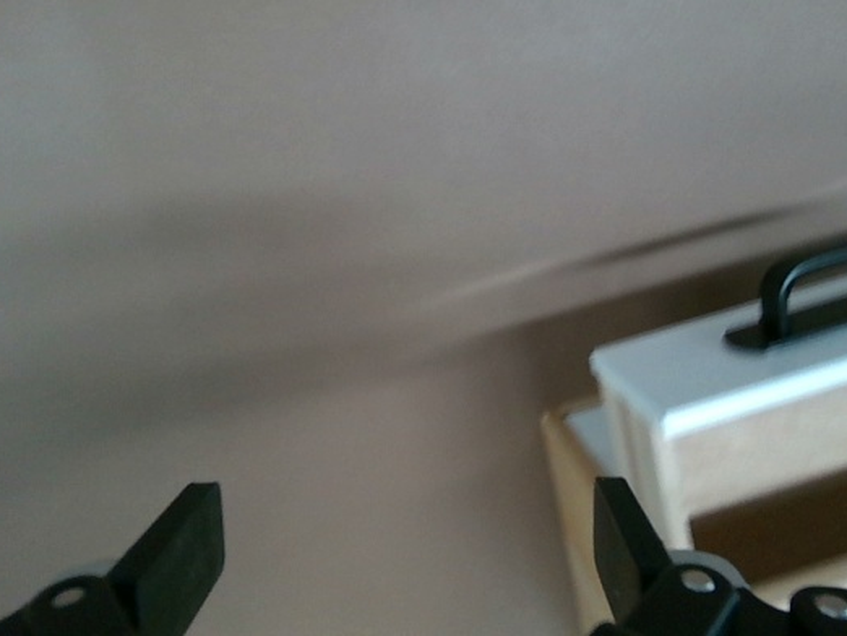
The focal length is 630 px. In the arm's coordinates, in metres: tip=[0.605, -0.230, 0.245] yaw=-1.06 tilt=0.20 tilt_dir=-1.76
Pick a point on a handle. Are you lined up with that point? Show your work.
Handle: pixel (779, 326)
Going straight down, the gripper lands at: (374, 269)
Error right in the image ≈ 0.181 m
Error up in the image ≈ -0.004 m
Image right, in the arm's axes = (cos(yaw), sin(yaw)) = (cos(-1.06), sin(-1.06)) = (0.489, -0.872)
Image up, in the arm's axes = (-sin(yaw), cos(yaw)) = (0.872, 0.489)
Move = error right × image right + error up × image up = 0.181 × (0.489, -0.872) + (-0.004) × (0.872, 0.489) = (0.085, -0.160) m
Goal = tip + move = (0.605, -0.230) + (0.085, -0.160) = (0.690, -0.390) m
Distance to move = √(0.085² + (-0.160)²) = 0.181 m
Lined up (within 0.02 m)? 0.181 ≥ 0.02, so no
